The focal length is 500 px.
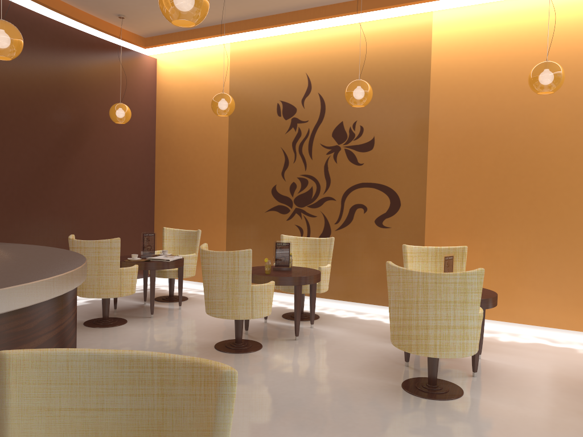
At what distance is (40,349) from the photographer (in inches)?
60.8

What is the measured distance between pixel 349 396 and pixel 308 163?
3.99 metres

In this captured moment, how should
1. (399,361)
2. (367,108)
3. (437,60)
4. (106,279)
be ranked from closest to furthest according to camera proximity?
(399,361), (106,279), (437,60), (367,108)

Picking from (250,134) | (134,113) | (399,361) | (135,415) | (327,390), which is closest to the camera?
(135,415)

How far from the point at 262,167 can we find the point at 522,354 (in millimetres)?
4280

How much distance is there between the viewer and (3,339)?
208cm

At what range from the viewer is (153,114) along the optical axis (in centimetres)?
852

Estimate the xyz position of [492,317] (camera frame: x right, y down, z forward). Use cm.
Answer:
(241, 119, 604)

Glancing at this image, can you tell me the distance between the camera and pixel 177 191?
838 centimetres

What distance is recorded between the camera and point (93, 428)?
157cm

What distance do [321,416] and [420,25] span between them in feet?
16.4

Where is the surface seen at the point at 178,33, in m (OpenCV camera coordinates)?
(-1.73, -2.83, 7.73)

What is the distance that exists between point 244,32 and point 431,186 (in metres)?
3.48

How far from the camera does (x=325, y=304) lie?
7.21m

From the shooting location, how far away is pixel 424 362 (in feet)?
15.4

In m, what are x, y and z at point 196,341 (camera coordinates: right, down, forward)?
(-0.98, 1.26, 5.19)

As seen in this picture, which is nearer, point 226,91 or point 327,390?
point 327,390

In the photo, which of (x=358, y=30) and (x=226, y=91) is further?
(x=226, y=91)

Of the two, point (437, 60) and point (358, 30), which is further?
point (358, 30)

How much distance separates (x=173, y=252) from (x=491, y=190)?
14.8 feet

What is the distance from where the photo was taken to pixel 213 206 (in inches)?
316

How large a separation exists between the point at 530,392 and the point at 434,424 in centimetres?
112

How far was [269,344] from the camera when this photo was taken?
514 centimetres
